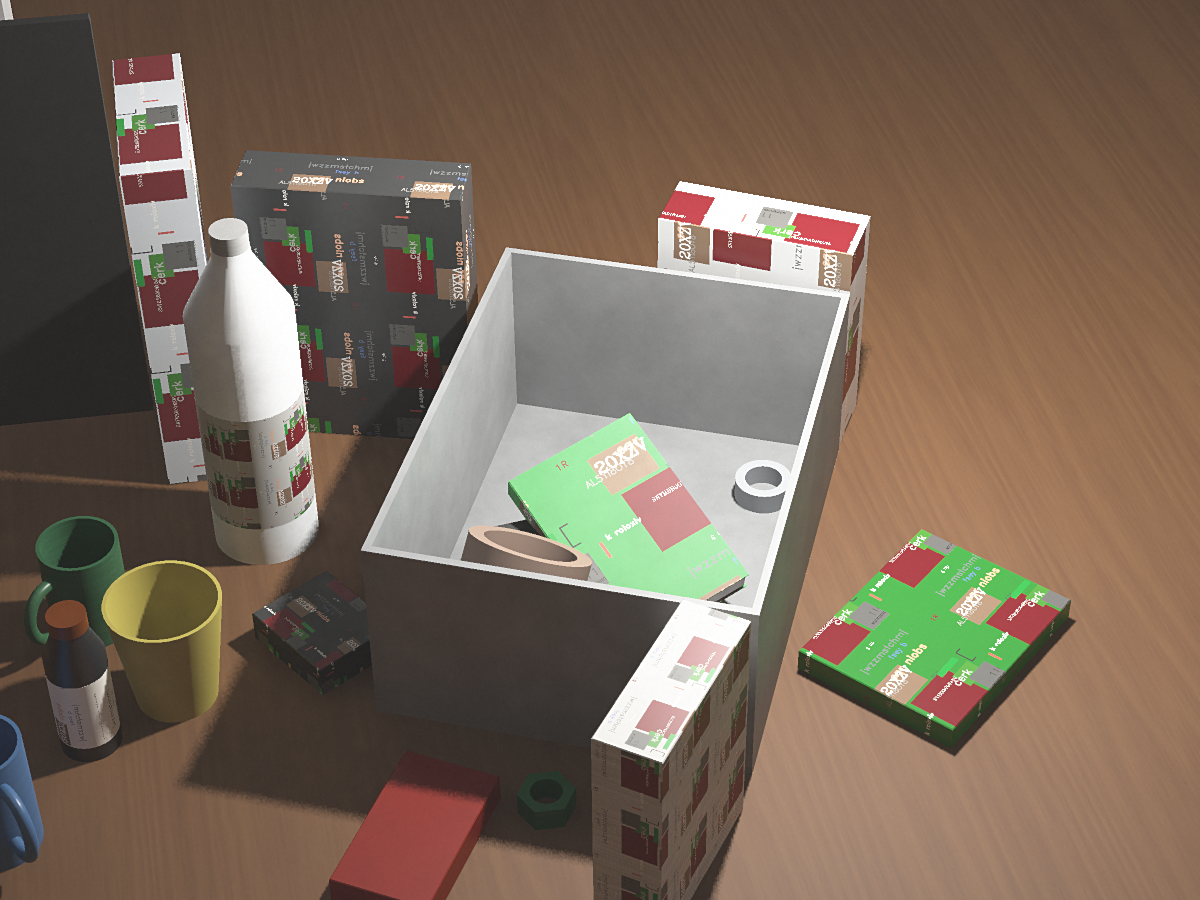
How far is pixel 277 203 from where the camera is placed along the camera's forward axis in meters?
2.00

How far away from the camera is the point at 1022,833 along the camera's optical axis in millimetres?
1785

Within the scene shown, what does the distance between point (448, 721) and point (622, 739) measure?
0.31 metres

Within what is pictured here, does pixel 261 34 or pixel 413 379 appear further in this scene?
pixel 261 34

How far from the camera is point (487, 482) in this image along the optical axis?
2093 millimetres

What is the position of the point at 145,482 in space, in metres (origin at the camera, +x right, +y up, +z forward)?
(-0.398, -0.028, 2.102)

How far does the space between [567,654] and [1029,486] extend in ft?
1.67

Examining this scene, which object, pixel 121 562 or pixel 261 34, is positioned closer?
pixel 121 562

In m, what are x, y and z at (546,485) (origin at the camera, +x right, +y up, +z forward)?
(-0.044, -0.029, 1.962)

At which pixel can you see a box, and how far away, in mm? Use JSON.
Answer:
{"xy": [934, 637], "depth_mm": 1915}

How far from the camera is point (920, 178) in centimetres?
245.9

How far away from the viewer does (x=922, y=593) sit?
195.4cm

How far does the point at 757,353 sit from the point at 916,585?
0.839ft

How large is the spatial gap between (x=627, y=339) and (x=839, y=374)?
0.634ft

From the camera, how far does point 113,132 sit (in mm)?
2539

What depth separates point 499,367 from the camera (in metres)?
2.09

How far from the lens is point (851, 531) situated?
6.707ft

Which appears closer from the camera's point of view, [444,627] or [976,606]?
[444,627]
